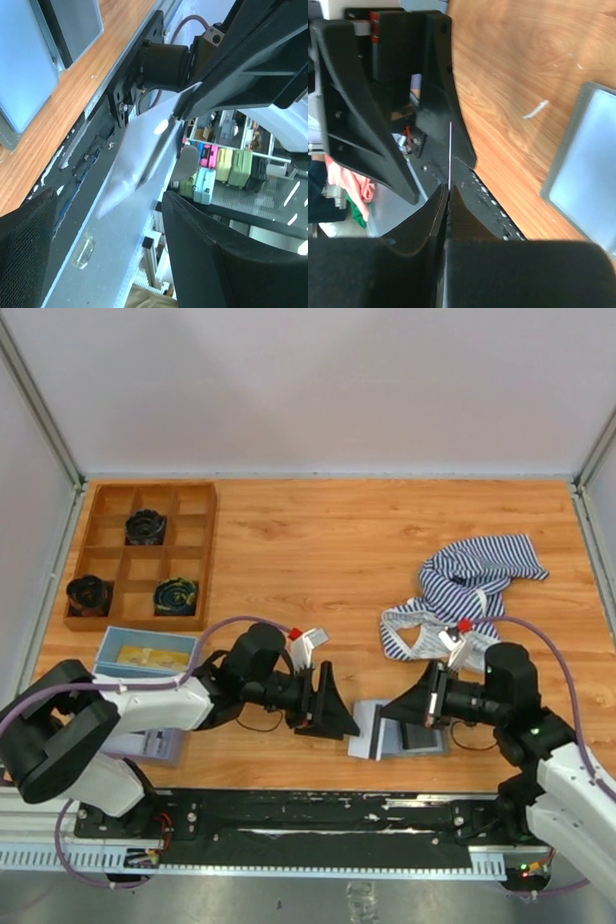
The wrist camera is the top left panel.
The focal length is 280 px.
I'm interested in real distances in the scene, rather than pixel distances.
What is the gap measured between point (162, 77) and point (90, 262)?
0.918 feet

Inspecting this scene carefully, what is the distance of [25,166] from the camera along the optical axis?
0.698 feet

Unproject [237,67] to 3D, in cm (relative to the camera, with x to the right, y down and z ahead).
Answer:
(3.9, -4.2, 14.2)

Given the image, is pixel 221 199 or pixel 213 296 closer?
pixel 213 296

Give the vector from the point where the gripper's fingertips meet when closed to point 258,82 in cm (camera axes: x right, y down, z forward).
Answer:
(8.8, -6.5, 3.8)

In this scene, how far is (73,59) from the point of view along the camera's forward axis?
21.9cm

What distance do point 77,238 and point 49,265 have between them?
0.058 meters

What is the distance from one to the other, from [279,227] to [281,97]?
15.598 ft

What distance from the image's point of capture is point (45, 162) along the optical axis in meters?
0.238

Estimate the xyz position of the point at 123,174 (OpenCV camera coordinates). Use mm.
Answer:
(-18, 11, 155)

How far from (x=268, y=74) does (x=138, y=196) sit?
1.465 feet

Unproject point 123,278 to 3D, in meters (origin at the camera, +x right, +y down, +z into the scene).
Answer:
(-0.070, 0.283, 0.619)

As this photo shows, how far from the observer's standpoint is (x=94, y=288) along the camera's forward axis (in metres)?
0.440

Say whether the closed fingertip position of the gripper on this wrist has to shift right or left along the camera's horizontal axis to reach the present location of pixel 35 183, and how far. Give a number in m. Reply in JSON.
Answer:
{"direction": "left", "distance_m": 0.081}

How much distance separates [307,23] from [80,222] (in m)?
0.286

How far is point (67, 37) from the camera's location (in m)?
0.205

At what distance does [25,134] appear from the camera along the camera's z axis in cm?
20.4

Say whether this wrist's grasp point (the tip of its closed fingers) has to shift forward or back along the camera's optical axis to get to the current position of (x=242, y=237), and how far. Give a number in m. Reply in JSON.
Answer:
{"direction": "back", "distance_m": 0.061}

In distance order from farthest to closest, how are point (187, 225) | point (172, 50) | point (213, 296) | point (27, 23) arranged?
point (172, 50) > point (27, 23) > point (187, 225) > point (213, 296)

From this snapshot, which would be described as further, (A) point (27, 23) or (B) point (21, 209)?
(A) point (27, 23)

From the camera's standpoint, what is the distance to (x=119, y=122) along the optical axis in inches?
14.51

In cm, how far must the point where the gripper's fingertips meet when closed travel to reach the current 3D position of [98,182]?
21.5

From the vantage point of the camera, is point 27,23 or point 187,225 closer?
point 187,225

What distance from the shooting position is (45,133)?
229mm

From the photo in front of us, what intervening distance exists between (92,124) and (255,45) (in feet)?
0.687

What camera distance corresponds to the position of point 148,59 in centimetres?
37.5

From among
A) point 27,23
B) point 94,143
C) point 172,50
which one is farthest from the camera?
point 172,50
